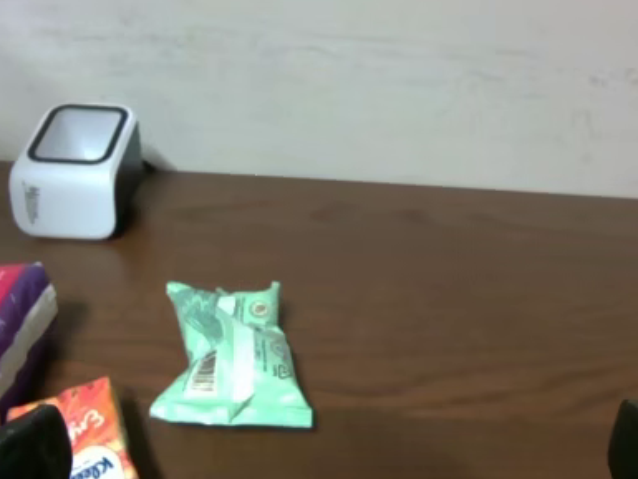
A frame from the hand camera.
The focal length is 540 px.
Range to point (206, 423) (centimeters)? 30
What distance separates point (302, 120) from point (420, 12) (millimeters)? 158
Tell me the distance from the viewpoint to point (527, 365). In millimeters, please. 357
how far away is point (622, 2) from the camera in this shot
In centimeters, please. 51
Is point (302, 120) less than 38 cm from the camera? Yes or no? no
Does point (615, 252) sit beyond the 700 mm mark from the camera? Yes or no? no
